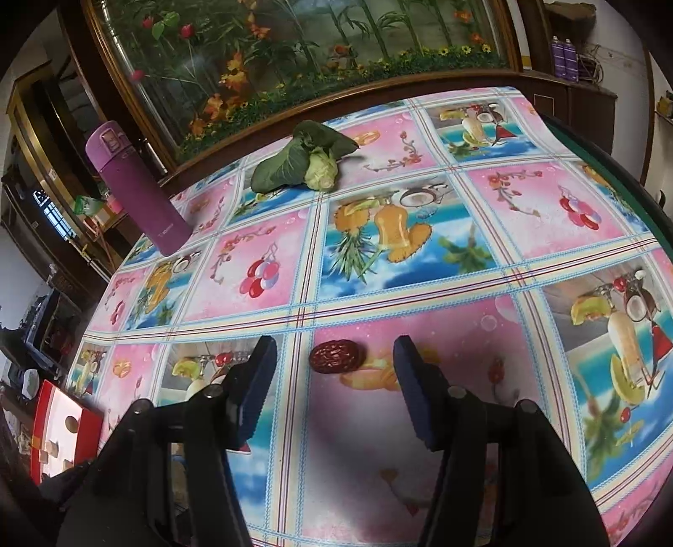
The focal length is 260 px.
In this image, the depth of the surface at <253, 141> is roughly 1023 millimetres.
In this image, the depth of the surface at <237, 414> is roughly 65 millimetres.
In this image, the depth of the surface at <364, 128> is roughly 316 millimetres.
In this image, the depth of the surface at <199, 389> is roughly 160 millimetres.
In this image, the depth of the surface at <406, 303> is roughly 152 millimetres.
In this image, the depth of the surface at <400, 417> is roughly 110 millimetres.
